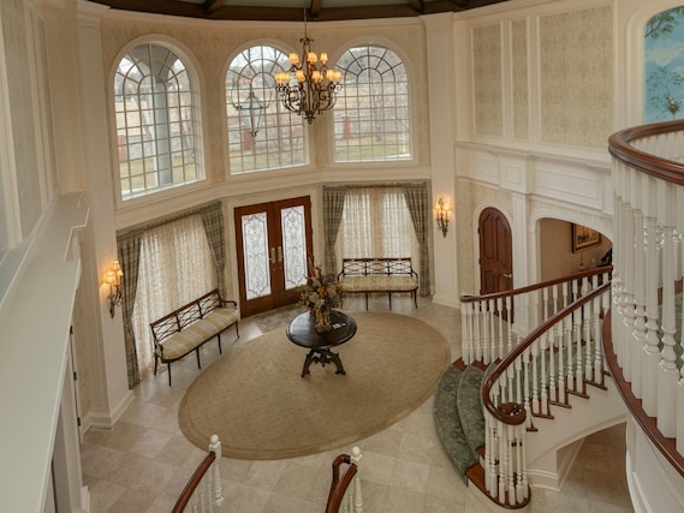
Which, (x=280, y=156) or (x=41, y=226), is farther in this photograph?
(x=280, y=156)

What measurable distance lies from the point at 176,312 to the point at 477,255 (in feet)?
18.6

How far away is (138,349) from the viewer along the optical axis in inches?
409

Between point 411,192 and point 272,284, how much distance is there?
3368 mm

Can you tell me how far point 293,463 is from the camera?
25.9ft

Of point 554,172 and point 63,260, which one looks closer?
point 63,260

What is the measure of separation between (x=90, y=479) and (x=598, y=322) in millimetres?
5978

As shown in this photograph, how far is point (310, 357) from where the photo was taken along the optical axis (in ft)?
33.0

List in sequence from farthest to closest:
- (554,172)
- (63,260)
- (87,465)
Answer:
(554,172) → (87,465) → (63,260)

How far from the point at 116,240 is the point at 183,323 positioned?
2.36m

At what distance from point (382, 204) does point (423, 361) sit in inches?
162

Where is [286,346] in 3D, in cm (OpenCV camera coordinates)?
(-97, 157, 1138)

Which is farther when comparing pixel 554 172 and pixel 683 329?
pixel 554 172

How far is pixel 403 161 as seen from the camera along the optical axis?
13.1 metres

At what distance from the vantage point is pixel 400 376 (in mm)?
9980

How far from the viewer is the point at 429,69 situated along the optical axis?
40.5 ft

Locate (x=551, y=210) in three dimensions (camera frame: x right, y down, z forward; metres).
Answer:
(3.27, -0.71, 10.23)

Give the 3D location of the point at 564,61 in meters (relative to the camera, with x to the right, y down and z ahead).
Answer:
(3.30, -2.89, 9.72)

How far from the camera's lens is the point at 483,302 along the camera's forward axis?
30.0 ft

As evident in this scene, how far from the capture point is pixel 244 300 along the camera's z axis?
12861 millimetres

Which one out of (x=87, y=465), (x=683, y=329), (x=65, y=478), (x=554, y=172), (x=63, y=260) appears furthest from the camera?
(x=554, y=172)

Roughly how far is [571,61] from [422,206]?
4.33m

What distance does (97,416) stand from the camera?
29.2 ft
